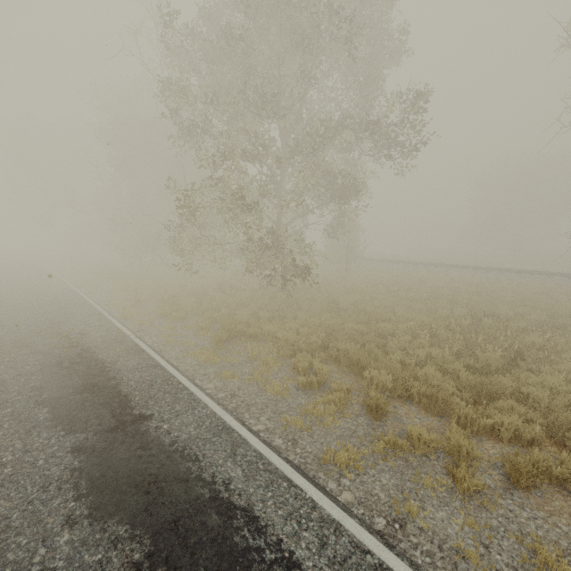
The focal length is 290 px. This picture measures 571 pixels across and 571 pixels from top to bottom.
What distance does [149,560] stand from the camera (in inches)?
122

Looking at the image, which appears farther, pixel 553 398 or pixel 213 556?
pixel 553 398

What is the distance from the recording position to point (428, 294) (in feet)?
53.8

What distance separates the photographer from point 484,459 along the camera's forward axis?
486cm

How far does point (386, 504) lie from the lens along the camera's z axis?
4.04 metres

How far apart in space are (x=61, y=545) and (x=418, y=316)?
40.9ft

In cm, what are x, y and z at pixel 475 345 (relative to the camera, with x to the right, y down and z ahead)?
(601, 191, 905)

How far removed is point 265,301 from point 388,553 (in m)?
12.3

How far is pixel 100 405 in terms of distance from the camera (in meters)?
5.81

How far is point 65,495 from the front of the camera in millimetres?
3816

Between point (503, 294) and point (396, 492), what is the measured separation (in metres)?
16.9

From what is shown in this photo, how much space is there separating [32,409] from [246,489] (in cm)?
474

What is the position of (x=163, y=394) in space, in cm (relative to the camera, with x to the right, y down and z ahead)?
(-269, 241, 630)

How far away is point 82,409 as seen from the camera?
18.5 ft

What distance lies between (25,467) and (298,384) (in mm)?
5132

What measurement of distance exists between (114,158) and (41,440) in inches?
939

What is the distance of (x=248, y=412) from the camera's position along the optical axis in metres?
6.00

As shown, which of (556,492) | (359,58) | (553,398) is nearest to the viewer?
(556,492)

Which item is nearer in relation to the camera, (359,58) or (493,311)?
(493,311)

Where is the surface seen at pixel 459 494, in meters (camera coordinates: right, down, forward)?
(2.55, 3.08, 4.20)

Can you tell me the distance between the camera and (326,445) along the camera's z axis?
5.14 meters

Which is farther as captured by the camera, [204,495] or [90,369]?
[90,369]

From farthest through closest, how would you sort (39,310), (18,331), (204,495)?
1. (39,310)
2. (18,331)
3. (204,495)
